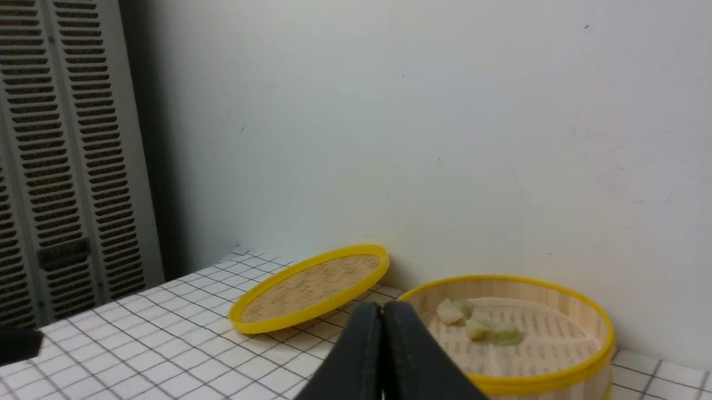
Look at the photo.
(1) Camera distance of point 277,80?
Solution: 852 mm or so.
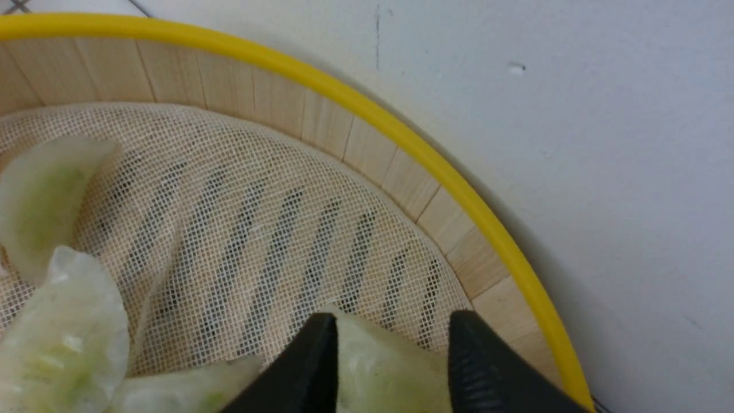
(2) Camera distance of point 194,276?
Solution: 164 mm or so.
